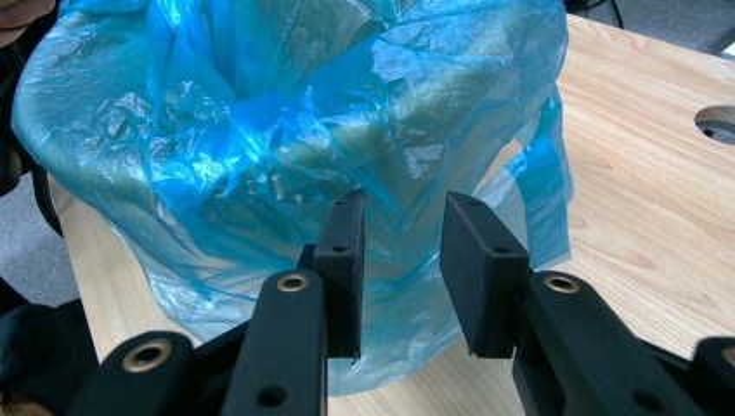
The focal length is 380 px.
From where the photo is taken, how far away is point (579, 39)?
0.420m

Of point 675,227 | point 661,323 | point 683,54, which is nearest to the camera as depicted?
point 661,323

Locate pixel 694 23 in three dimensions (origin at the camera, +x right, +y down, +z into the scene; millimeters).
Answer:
(1153, -648, 1321)

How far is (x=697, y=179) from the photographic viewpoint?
11.46 inches

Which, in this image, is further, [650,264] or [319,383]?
[650,264]

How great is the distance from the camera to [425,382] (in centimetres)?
24.0

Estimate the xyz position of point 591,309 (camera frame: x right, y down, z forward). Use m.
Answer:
(0.038, 0.017, 0.063)

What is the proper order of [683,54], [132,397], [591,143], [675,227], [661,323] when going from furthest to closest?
[683,54] → [591,143] → [675,227] → [661,323] → [132,397]

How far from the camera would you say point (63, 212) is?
402mm

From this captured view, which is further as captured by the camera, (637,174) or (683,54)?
(683,54)

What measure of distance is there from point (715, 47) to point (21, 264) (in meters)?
2.375

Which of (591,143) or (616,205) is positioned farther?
(591,143)

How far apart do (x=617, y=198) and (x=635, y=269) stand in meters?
0.062

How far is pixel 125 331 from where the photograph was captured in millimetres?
300

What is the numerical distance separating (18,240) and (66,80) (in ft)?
5.240

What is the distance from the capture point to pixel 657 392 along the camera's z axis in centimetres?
4.7

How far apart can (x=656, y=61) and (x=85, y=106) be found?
1.558ft

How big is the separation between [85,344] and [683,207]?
51.3 cm

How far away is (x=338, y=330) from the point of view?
75 millimetres

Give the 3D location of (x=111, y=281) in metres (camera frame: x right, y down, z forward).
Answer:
(-0.227, 0.066, 0.333)

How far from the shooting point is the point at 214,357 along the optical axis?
64 millimetres

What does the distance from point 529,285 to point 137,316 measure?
12.97 inches

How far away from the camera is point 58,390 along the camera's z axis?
32.1 centimetres
